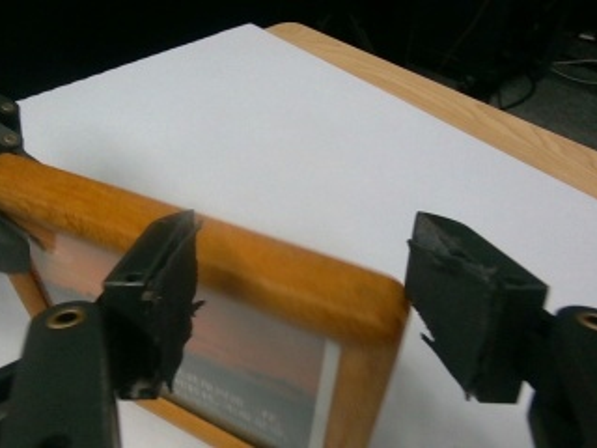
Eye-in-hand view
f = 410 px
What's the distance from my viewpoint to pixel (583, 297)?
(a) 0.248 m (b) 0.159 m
a
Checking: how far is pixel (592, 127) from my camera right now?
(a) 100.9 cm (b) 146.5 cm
b
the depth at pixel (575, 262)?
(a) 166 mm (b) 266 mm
b
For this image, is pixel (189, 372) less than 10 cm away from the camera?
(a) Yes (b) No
b
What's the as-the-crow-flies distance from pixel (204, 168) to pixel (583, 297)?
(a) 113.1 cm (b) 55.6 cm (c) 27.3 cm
c
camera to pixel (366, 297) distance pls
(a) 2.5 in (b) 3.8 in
b
